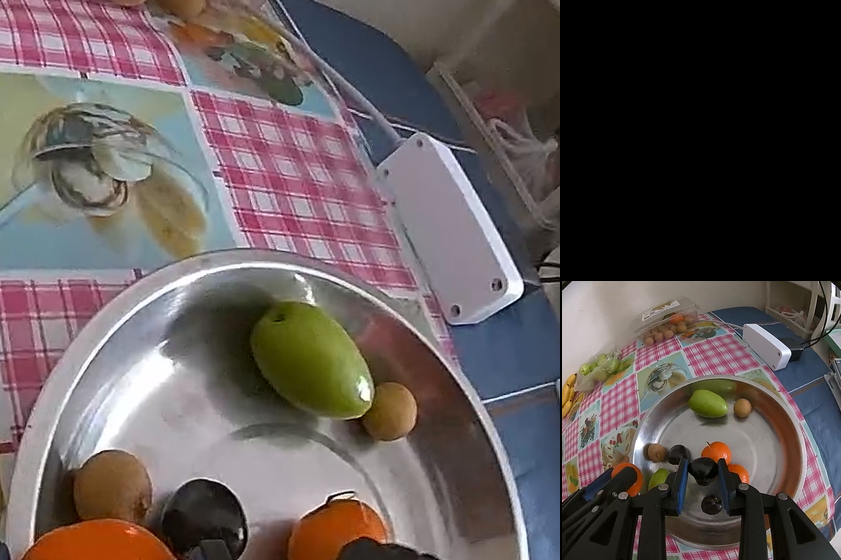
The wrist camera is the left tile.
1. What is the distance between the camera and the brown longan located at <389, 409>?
about 24.9 centimetres
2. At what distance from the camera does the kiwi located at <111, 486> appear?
about 15.6 centimetres
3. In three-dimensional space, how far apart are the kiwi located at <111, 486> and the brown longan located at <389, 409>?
about 13.3 centimetres
